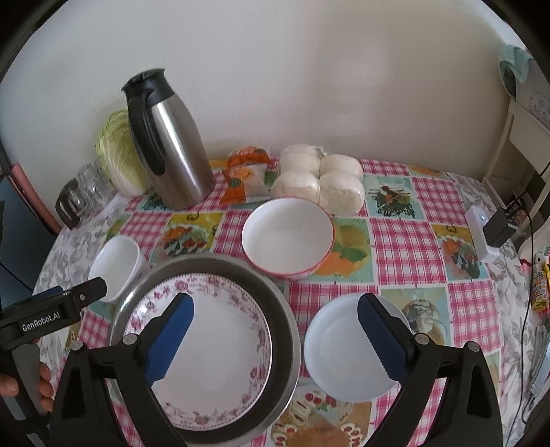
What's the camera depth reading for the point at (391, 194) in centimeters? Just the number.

35.4

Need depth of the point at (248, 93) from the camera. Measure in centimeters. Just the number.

37.2

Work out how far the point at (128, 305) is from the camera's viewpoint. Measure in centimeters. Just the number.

21.6

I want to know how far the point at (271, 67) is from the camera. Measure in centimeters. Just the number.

32.1

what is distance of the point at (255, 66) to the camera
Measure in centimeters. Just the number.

32.1

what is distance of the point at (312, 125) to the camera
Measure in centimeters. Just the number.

41.8

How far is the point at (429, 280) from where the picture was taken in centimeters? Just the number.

24.3

